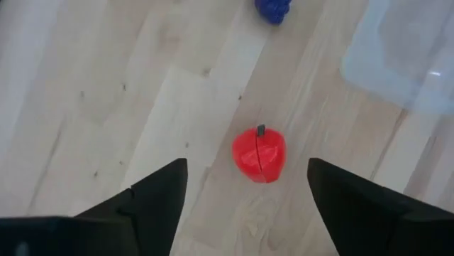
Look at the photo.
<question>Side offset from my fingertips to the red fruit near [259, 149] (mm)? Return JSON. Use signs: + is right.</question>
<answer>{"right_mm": 20}</answer>
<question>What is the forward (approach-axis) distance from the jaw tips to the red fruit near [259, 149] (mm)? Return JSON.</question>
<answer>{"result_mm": 115}</answer>
